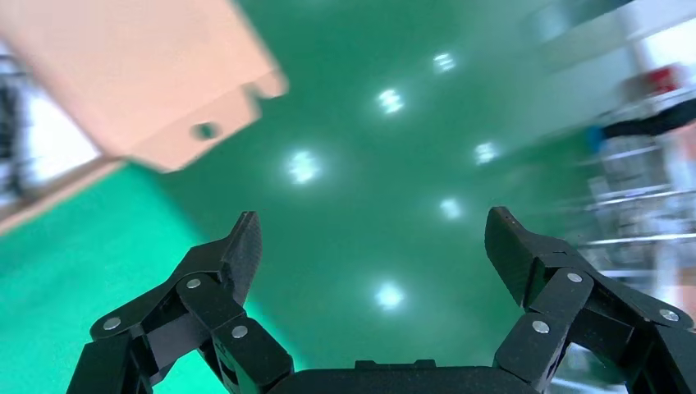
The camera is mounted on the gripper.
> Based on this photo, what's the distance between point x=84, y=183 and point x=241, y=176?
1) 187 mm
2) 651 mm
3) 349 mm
1) 187 mm
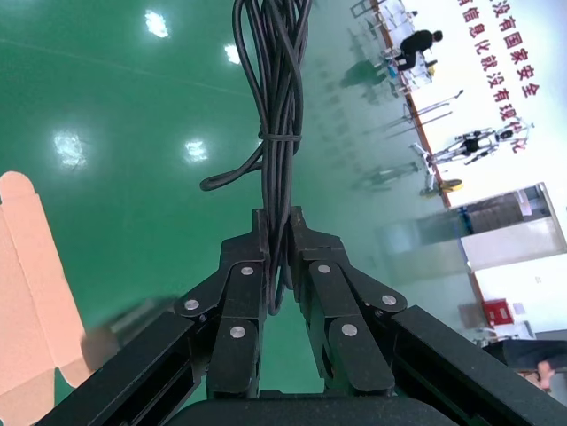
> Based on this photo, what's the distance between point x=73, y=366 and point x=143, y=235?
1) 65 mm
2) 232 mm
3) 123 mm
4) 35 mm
2) 232 mm
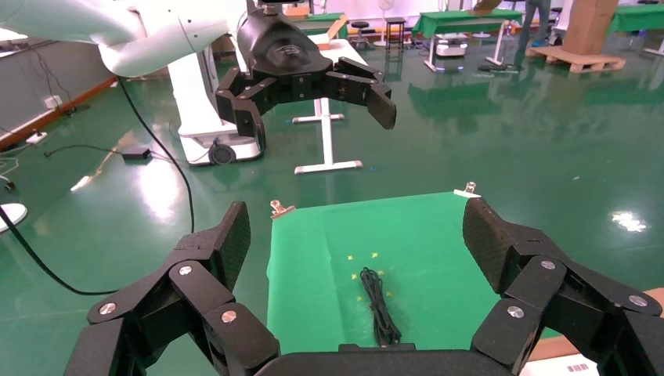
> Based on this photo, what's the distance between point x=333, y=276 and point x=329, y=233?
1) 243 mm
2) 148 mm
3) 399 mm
2) 148 mm
